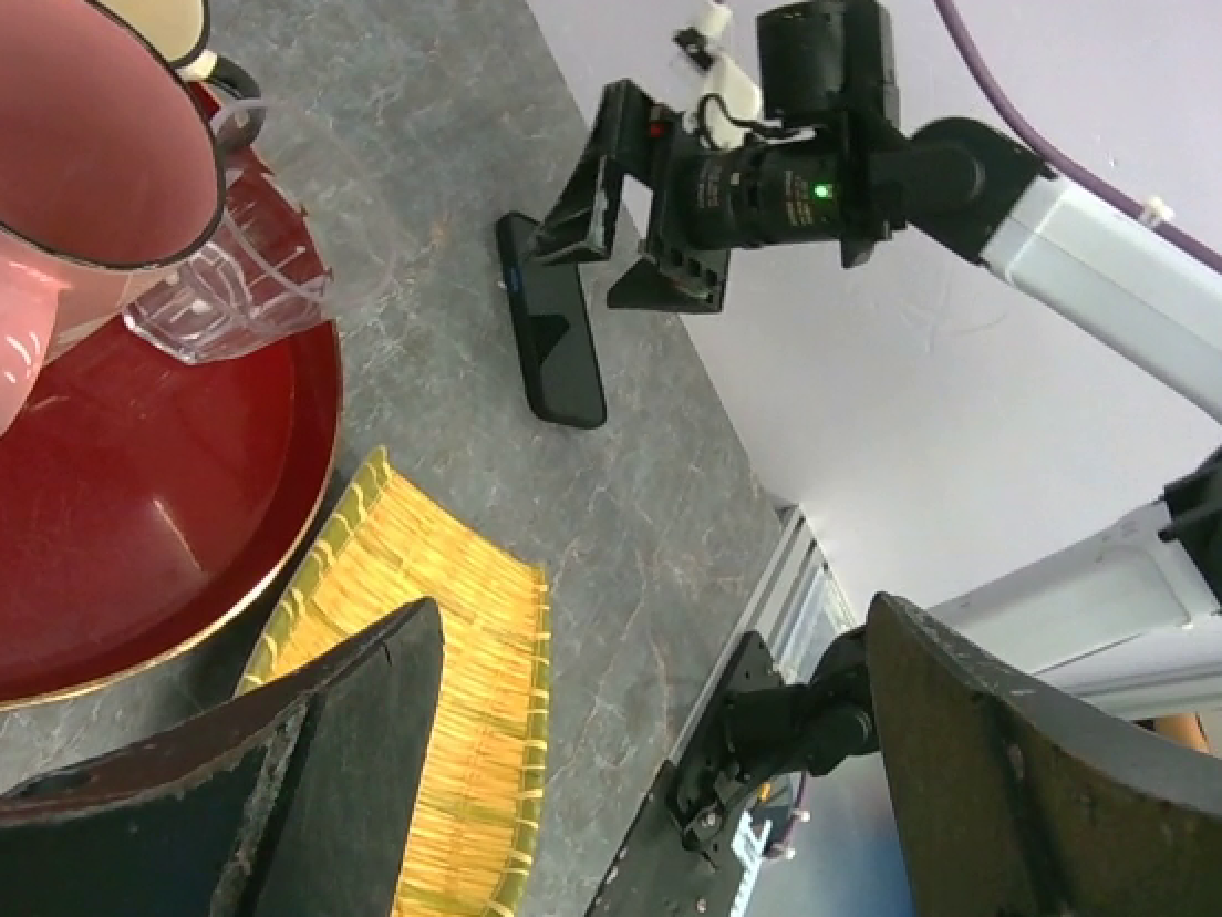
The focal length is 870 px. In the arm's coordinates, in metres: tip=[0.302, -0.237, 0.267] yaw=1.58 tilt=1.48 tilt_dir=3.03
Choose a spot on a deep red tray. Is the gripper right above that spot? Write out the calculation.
Deep red tray: at (120, 501)
Where the gripper would land: (41, 803)
Gap right in the image ≈ -0.010 m, ignoring height (the point only appears right of the landing spot because of the viewpoint)
Gap up in the image ≈ 0.110 m
Image right, in the arm's axes = (cos(yaw), sin(yaw)) = (cos(1.58), sin(1.58)) = (-0.009, 1.000)
Image up, in the arm's axes = (-sin(yaw), cos(yaw)) = (-1.000, -0.009)
Move = gap right × image right + gap up × image up = -0.010 × (-0.009, 1.000) + 0.110 × (-1.000, -0.009) = (-0.110, -0.011) m
New position = tip + move = (0.302, -0.237) + (-0.110, -0.011) = (0.192, -0.248) m
Length of the move = √((-0.110)² + (-0.011)²) = 0.111 m
Lined up (within 0.02 m)? 0.111 ≥ 0.02, so no
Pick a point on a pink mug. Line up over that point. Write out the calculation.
Pink mug: at (54, 169)
Where the gripper would land: (41, 803)
Gap right in the image ≈ -0.085 m
Gap up in the image ≈ 0.160 m
Image right, in the arm's axes = (cos(yaw), sin(yaw)) = (cos(1.58), sin(1.58)) = (-0.009, 1.000)
Image up, in the arm's axes = (-sin(yaw), cos(yaw)) = (-1.000, -0.009)
Move = gap right × image right + gap up × image up = -0.085 × (-0.009, 1.000) + 0.160 × (-1.000, -0.009) = (-0.159, -0.086) m
New position = tip + move = (0.302, -0.237) + (-0.159, -0.086) = (0.143, -0.323) m
Length of the move = √((-0.159)² + (-0.086)²) = 0.181 m
Lined up to begin with (within 0.02 m)? 0.181 ≥ 0.02, so no
